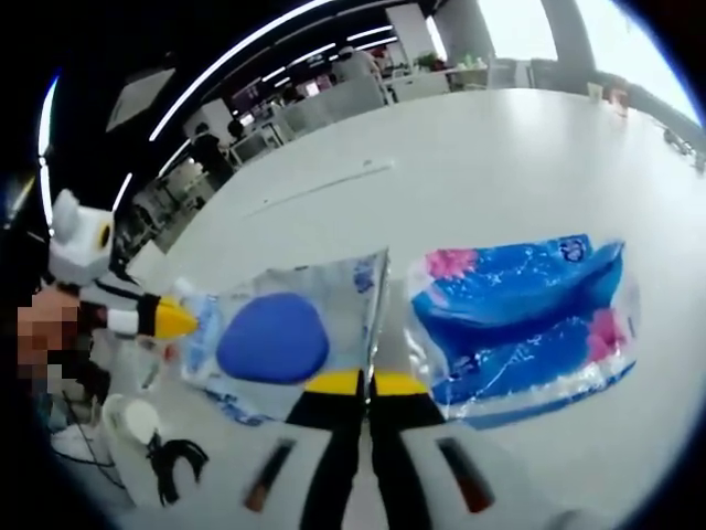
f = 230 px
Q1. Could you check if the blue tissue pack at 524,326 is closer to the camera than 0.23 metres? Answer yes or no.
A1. Yes

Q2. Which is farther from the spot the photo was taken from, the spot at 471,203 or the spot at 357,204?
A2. The spot at 357,204

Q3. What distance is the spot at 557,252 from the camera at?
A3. 0.11 metres

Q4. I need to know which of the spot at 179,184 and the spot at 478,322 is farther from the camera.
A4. The spot at 179,184

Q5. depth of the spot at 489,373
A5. 0.09 metres

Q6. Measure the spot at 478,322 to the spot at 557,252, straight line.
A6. 0.09 metres

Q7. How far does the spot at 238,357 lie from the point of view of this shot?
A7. 0.16 metres

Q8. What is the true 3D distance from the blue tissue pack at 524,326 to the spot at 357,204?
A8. 0.21 metres

